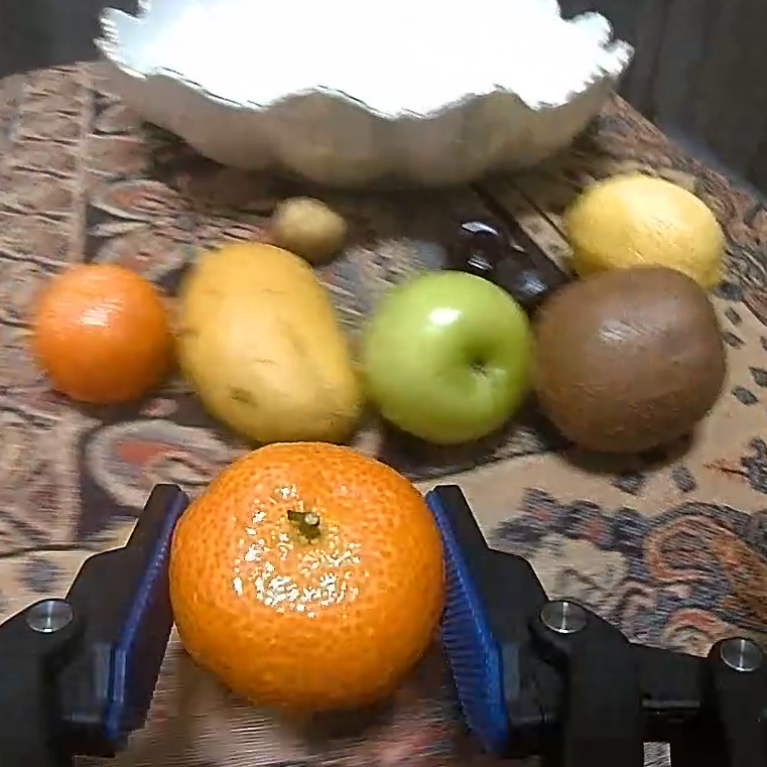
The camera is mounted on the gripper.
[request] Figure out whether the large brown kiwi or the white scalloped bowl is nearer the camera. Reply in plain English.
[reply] That's the large brown kiwi.
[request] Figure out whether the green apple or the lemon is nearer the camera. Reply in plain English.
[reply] That's the green apple.
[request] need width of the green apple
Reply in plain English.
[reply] 47 millimetres, roughly.
